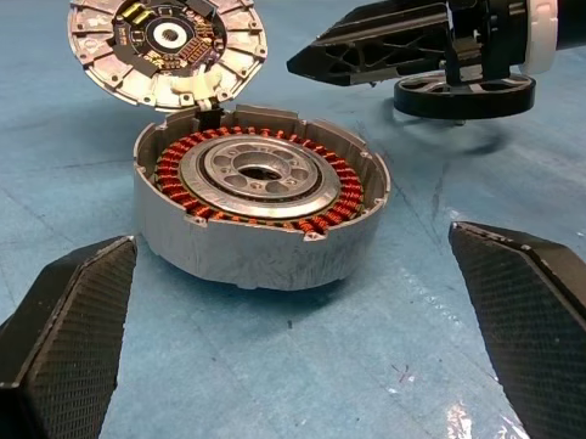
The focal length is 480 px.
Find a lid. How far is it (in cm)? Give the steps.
Position in the image: (163, 32)
Edge pixels: (68, 35), (264, 35)
Size in pixels = 264 - 68 = 196 px
Physical size: about 8.9 cm
Distance from the camera = focal length * physical size / size in pixels = 480 * 8.9 / 196 = 21.8 cm
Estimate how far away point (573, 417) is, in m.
0.067
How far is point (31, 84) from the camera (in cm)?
27.7
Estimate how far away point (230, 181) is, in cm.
17.5
